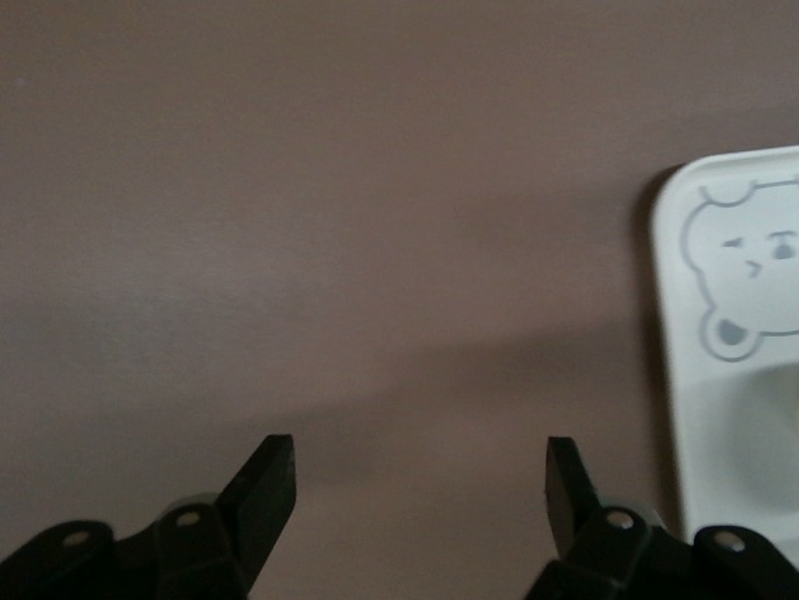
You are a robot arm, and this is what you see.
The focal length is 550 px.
1. The gripper must shift which way to line up with the cream bear-face tray at (777, 239), left or right?
My answer: right.
2. From the wrist camera's point of view, how high or low is the cream bear-face tray at (777, 239) relative to the gripper's aim?
Roughly 6.8 cm up.
3. What advance is still needed to bring the fingertips level with the cream bear-face tray at (777, 239)?
11.6 cm in the pointing direction.
